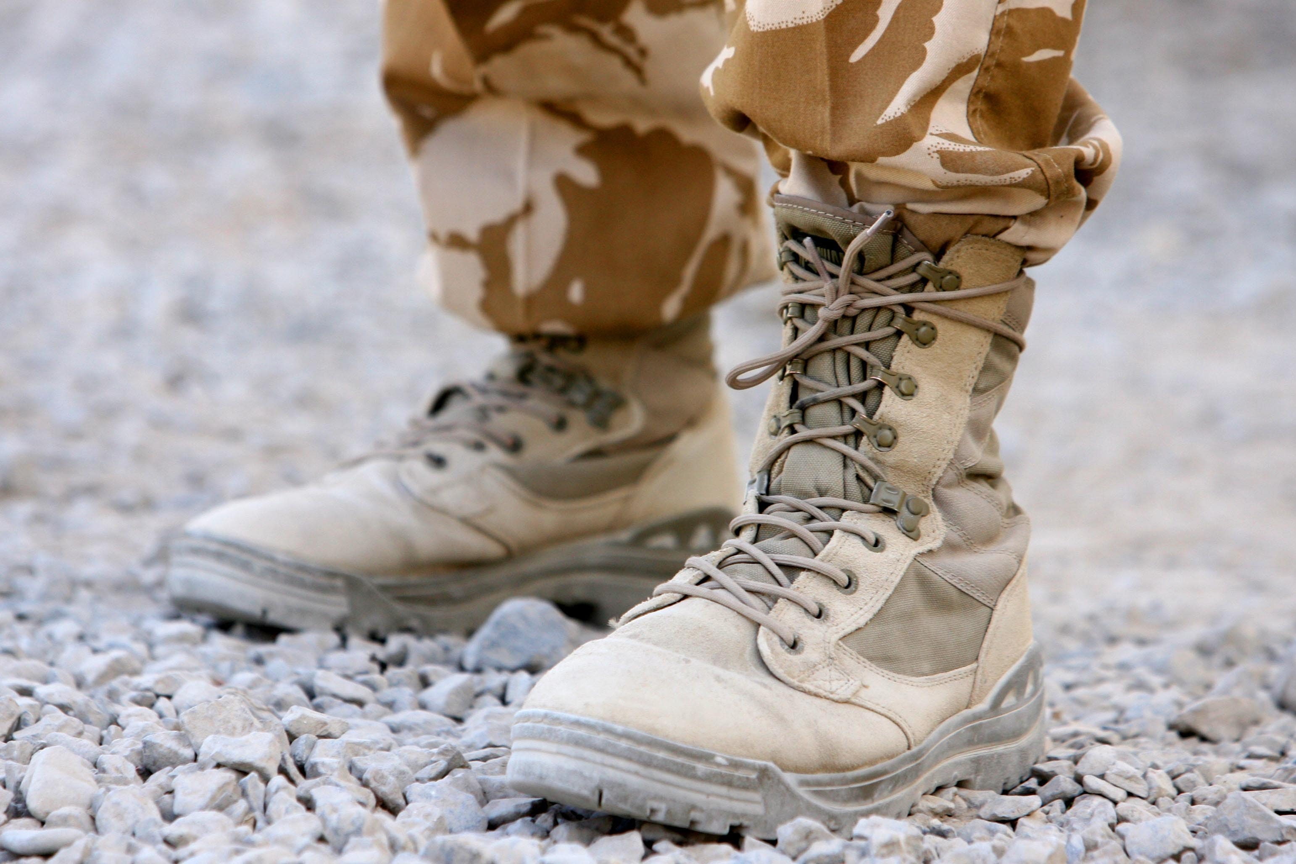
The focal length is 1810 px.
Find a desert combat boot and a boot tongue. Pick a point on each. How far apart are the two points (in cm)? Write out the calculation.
Desert combat boot: pixel (830, 569), depth ≈ 71.4 cm
Boot tongue: pixel (826, 370), depth ≈ 74.3 cm
Offset across the image ≈ 8.0 cm
Depth offset = 74.3 - 71.4 = 2.9 cm
Total distance = sqrt(offset across the image^2 + depth offset^2) = sqrt(8.0^2 + 2.9^2) = 8.5 cm
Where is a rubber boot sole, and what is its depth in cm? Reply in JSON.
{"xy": [434, 594], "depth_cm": 94.9}
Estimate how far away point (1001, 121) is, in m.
0.715
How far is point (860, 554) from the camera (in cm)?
72.2
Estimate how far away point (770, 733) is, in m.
0.674
